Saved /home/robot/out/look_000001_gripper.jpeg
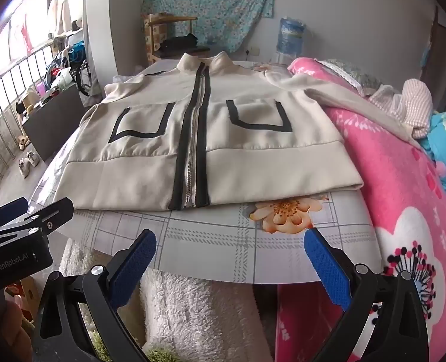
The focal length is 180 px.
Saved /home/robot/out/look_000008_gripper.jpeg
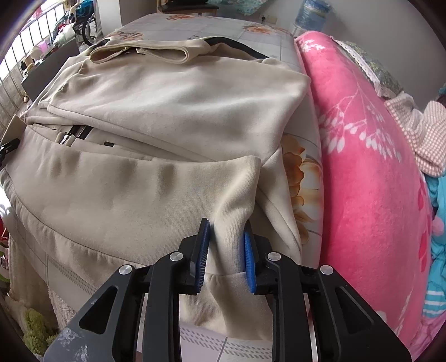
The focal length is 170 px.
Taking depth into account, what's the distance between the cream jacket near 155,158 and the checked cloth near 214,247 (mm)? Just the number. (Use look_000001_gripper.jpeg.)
152

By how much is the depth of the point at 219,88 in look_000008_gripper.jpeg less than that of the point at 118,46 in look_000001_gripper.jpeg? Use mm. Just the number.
959

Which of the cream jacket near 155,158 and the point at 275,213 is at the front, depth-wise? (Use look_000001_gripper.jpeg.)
point at 275,213

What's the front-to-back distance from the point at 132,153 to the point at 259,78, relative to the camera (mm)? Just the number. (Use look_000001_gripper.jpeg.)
231

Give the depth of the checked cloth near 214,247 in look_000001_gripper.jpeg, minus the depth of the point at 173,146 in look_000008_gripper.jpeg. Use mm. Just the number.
50

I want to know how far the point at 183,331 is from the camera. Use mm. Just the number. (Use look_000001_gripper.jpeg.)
138

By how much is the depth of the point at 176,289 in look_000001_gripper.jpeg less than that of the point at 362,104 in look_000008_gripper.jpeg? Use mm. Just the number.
41

